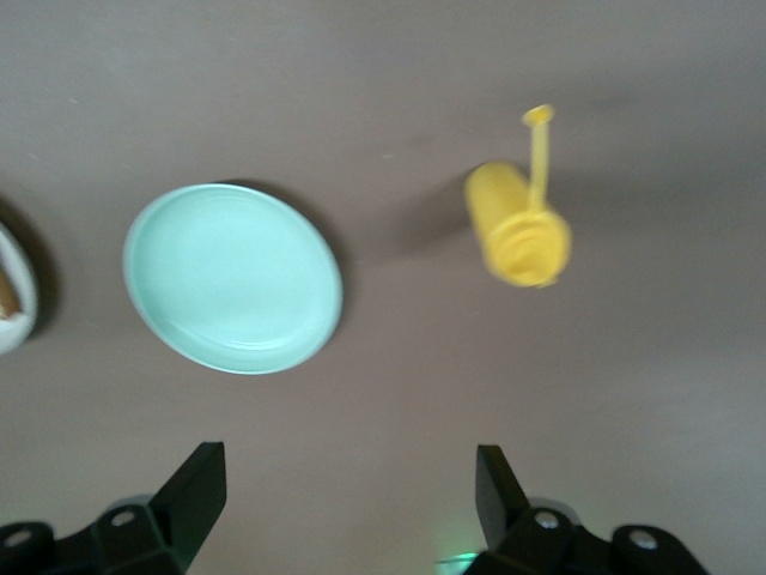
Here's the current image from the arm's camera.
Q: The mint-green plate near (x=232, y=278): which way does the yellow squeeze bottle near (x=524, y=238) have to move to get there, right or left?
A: left
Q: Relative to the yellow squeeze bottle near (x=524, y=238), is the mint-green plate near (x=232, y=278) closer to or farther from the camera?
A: farther
